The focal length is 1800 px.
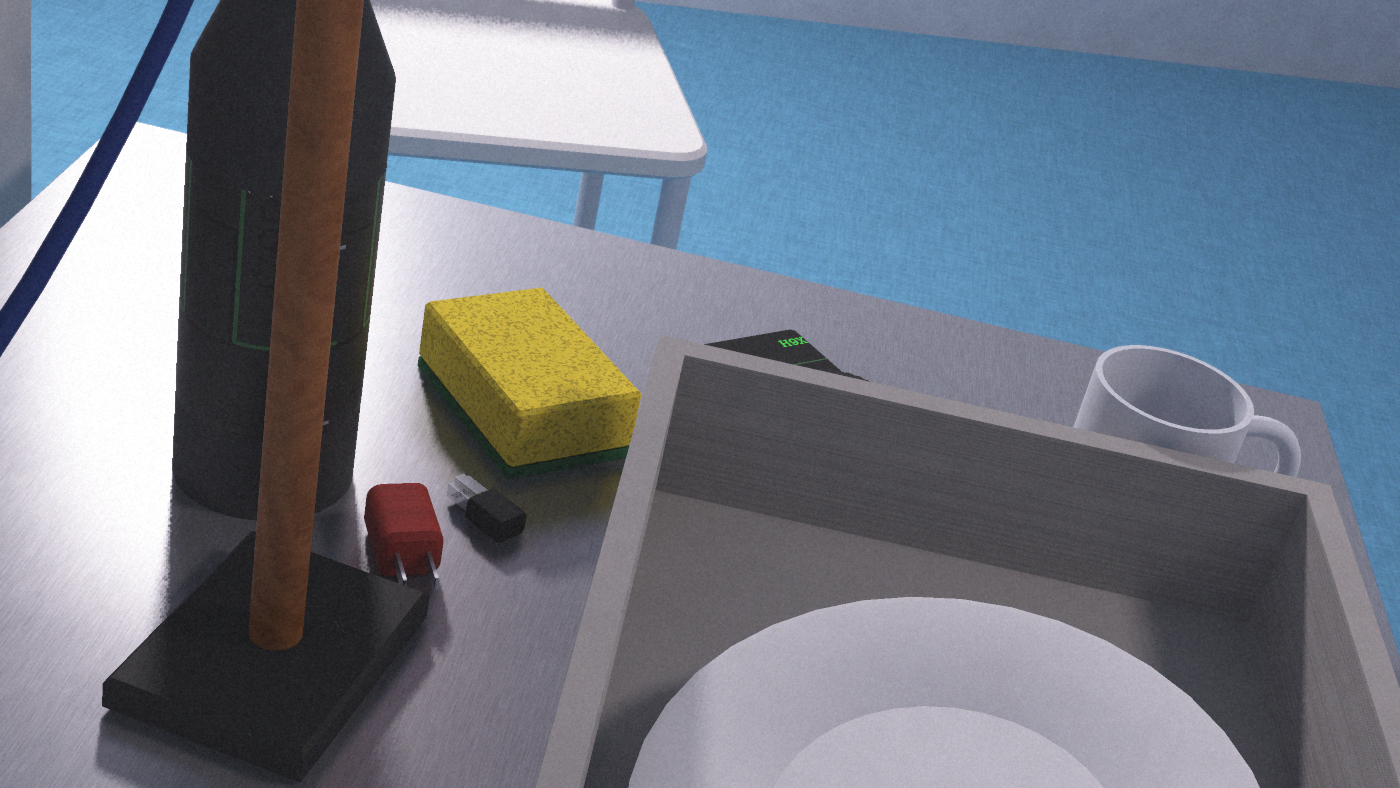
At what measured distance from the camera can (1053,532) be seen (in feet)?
2.625

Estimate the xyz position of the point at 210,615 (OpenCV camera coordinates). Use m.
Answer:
(-0.182, 0.082, 0.668)

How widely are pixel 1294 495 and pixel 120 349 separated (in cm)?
53.1

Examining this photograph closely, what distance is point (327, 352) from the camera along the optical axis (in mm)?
600

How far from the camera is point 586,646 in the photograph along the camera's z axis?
0.601m

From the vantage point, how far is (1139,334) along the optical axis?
105.14 inches

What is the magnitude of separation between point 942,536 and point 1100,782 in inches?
7.63

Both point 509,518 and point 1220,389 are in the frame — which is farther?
point 1220,389

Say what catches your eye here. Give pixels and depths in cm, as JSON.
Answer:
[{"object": "plug", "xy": [487, 508], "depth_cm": 76.2}]

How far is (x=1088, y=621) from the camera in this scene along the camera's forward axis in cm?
79.1

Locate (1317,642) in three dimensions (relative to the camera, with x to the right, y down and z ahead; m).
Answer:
(0.249, 0.100, 0.726)

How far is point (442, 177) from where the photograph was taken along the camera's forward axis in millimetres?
2670

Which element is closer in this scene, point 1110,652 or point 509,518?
point 1110,652

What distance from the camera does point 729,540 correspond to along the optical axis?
79.1 centimetres

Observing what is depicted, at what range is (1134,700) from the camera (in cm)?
65.0

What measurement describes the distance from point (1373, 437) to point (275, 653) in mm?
2180

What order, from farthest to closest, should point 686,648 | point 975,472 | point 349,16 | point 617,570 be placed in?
point 975,472 > point 686,648 > point 617,570 > point 349,16

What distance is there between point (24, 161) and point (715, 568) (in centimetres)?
53.6
